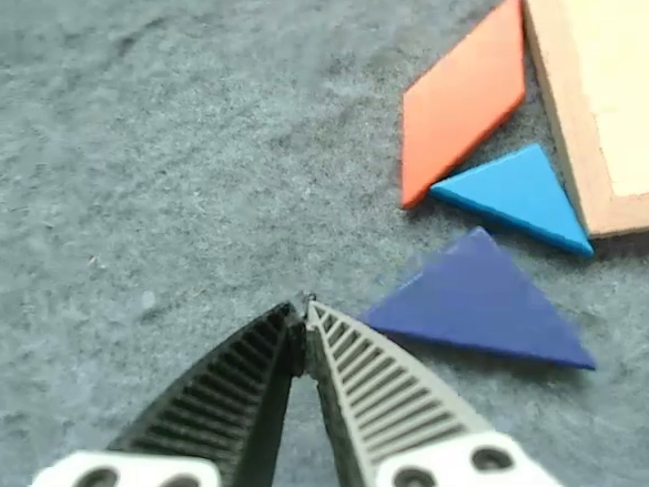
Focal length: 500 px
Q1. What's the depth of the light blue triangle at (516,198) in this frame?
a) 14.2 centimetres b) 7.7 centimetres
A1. a

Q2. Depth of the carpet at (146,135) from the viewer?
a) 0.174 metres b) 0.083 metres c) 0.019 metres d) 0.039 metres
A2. a

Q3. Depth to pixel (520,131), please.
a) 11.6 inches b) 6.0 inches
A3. b

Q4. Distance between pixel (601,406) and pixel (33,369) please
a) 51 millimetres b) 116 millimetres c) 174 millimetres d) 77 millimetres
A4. c

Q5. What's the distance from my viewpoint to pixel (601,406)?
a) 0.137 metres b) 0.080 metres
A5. a

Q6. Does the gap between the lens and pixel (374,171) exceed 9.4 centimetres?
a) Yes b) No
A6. a

